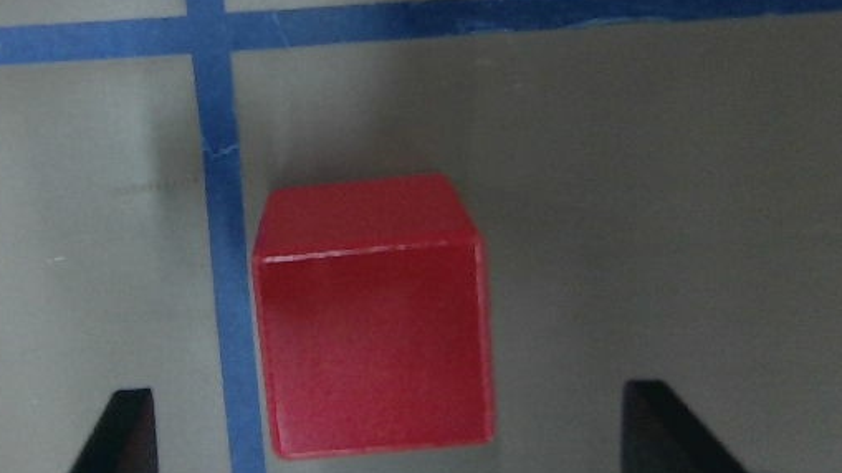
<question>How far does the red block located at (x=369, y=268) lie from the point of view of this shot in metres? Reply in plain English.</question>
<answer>Roughly 0.158 m.</answer>
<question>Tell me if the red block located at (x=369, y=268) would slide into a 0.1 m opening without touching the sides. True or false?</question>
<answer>True.</answer>
